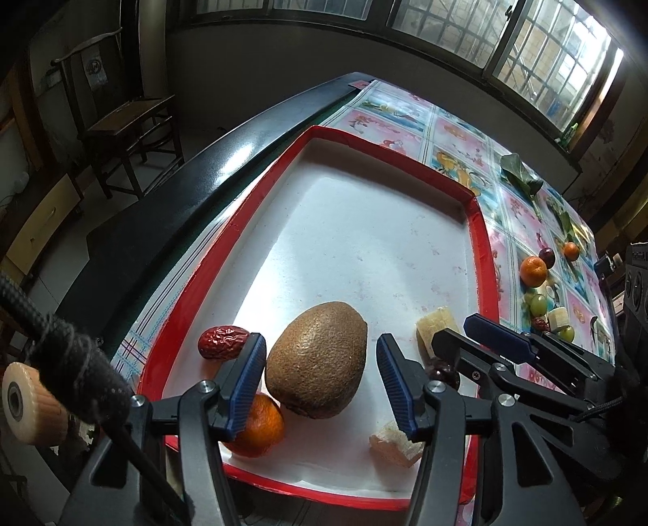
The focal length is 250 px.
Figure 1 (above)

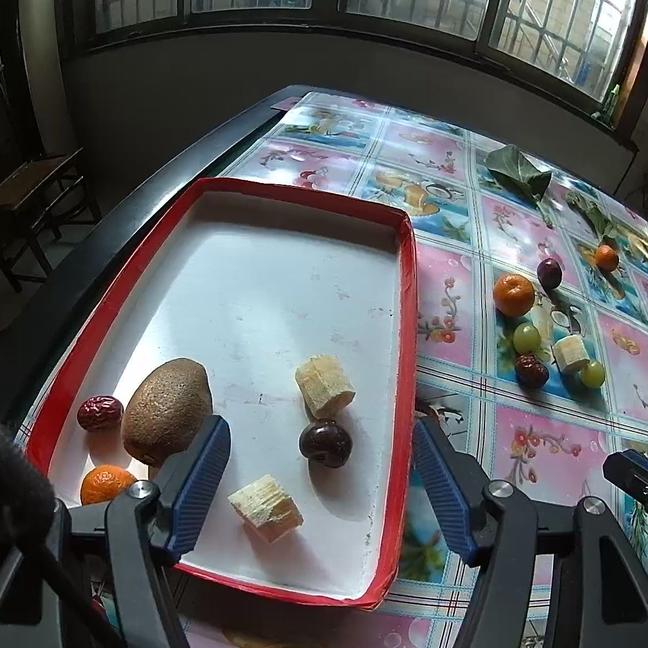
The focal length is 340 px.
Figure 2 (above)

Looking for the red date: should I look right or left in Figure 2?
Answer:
left
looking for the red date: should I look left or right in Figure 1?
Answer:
left
